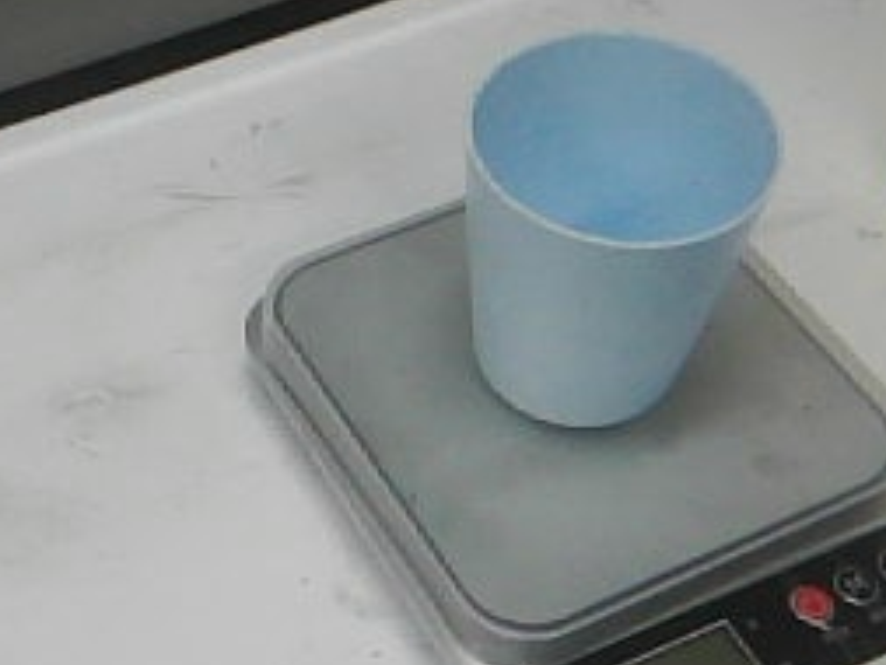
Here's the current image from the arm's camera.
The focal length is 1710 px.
[request] How wide is the cup where the fingers would close on it (centimeters)?
[reply] Around 6.8 cm, I'd say.
[request] Need the cup's length. Answer in centimeters.
[reply] I'd say 9.9 cm.
[request] How much distance separates the camera from the scale (centimeters)?
[reply] 44.8 cm or so.
[request] Tell me the distance from the viewpoint to the cup. Answer in centimeters.
[reply] Looks like 44.3 cm.
